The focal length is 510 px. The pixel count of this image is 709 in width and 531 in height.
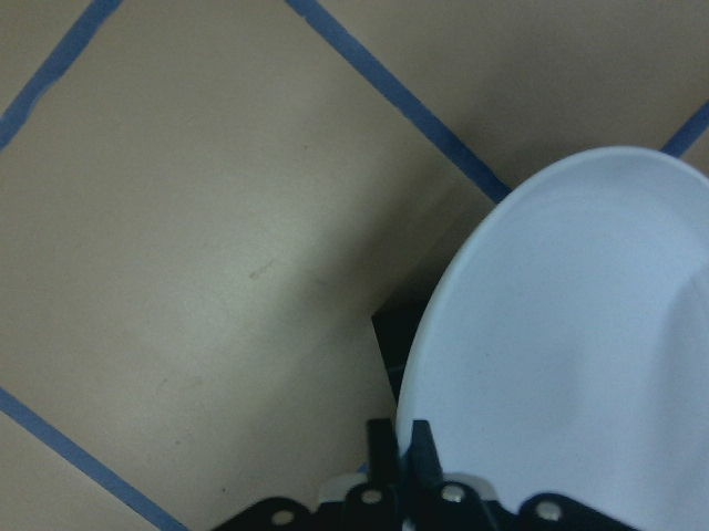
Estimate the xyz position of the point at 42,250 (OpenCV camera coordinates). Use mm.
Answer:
(-154, -7, 249)

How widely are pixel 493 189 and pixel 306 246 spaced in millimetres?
97

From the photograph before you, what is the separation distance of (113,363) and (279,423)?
0.089 metres

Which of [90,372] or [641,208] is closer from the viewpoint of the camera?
[641,208]

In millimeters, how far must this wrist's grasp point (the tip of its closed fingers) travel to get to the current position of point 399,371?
91

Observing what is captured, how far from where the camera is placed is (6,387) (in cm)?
25.8

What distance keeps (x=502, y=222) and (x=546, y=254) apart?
0.029 meters

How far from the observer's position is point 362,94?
0.801ft

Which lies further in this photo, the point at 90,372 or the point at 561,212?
the point at 90,372

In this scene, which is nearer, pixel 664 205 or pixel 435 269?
pixel 664 205

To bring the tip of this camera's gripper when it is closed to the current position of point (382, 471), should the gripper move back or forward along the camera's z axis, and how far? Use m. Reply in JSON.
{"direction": "back", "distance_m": 0.035}

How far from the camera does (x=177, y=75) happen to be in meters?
0.239

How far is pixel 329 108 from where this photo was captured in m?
0.244

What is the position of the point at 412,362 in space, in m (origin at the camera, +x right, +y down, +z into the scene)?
(0.017, 0.031, 0.162)

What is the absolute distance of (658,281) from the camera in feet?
0.721

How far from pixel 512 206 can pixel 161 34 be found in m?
0.177

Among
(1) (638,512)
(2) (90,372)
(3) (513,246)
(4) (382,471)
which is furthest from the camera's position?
(2) (90,372)

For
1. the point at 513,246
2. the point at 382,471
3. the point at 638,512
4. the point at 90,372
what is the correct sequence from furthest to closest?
the point at 90,372 > the point at 638,512 > the point at 513,246 > the point at 382,471

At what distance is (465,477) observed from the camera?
0.405ft

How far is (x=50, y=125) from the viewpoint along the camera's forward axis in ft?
0.791

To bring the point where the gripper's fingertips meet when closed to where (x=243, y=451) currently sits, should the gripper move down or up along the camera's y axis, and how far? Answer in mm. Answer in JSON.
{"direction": "down", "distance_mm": 39}

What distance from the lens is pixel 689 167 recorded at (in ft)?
0.629

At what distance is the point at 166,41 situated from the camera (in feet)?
0.777

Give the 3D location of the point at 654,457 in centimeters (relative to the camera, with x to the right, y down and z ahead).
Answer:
(13.1, 8.6, 22.7)

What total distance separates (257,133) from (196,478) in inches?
7.11

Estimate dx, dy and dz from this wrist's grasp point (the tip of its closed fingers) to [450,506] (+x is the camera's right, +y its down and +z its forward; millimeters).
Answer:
(8, -7, -51)

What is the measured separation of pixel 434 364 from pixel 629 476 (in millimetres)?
114
